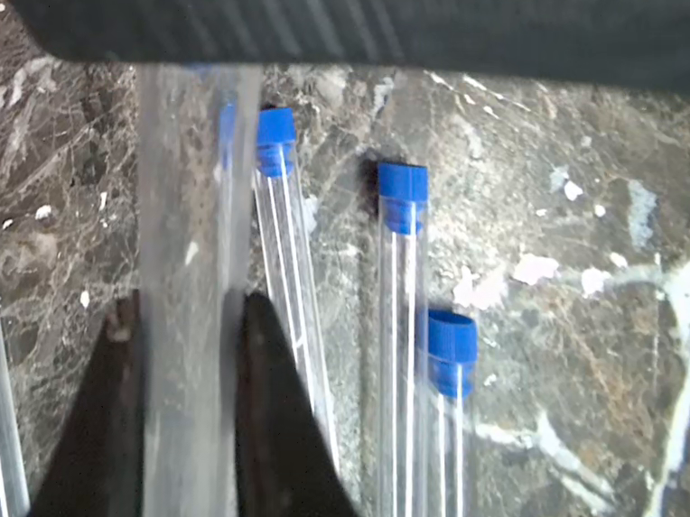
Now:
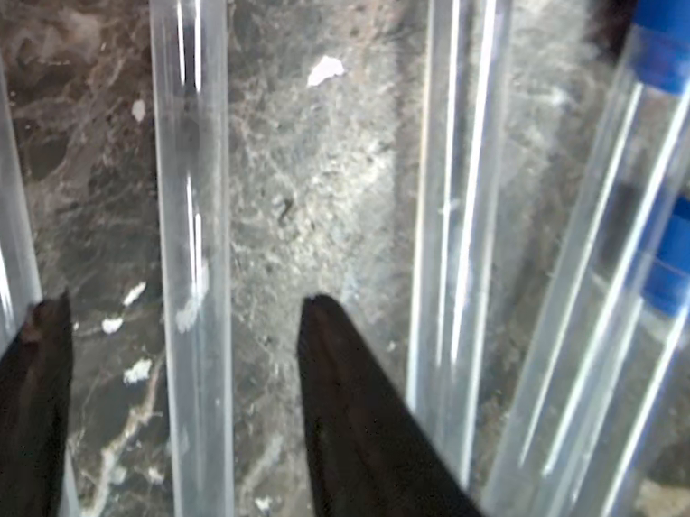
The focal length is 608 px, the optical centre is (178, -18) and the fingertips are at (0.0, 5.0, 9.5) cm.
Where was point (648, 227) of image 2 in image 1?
[417, 331]
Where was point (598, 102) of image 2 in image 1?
[375, 250]
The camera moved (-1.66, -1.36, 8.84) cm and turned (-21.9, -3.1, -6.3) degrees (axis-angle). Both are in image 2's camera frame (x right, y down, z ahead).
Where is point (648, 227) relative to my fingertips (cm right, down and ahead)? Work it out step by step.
Same point in image 1: (417, 331)
Lens distortion: small
Without the rotation = (417, 331) rotated by (21.9, 3.1, 6.3) degrees = (398, 93)
Shift in x = 398 - 648 = -250 px
Pixels from centre = 398 - 178 = 220 px
Depth = (focal length * move right - pixels from centre * move ahead) / shift = (608 * (-1.66) - 220 * 8.84) / (-250) = (-1009.28 - 1944.8) / (-250) = -2954.08 / (-250) = 11.8 cm
Right of the camera: about 9.2 cm
Down from the camera: about 4.5 cm
From the fingertips = (right, down, depth) - fingertips = (9.2, 4.5, 11.8) - (0.0, 5.0, 9.5) = (9.2, -0.5, 2.3) cm
Would the fingertips close on that exact spot? no
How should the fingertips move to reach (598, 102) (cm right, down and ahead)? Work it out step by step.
Same point in image 1: (375, 250)
Lens distortion: small
Without the rotation = (375, 250) rotated by (21.9, 3.1, 6.3) degrees = (376, 24)
Shift in x = 376 - 598 = -222 px
Pixels from centre = 376 - 178 = 198 px
Depth = (focal length * move right - pixels from centre * move ahead) / shift = (608 * (-1.66) - 198 * 8.84) / (-222) = (-1009.28 - 1750.32) / (-222) = -2759.6 / (-222) = 12.4 cm
Right of the camera: about 8.6 cm
Down from the camera: about 2.3 cm
From the fingertips = (right, down, depth) - fingertips = (8.6, 2.3, 12.4) - (0.0, 5.0, 9.5) = (8.6, -2.7, 2.9) cm
Would the fingertips close on that exact spot? no
